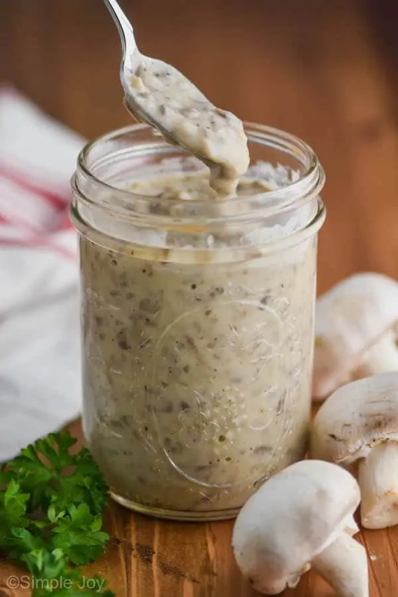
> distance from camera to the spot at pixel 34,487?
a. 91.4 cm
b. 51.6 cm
b.
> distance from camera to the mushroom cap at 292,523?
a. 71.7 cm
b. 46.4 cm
b.
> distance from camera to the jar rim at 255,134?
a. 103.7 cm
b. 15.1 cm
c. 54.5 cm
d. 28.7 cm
c.
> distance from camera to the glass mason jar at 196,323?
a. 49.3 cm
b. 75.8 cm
a.
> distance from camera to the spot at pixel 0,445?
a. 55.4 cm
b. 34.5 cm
a.
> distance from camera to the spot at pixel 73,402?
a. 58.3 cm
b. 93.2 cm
a.
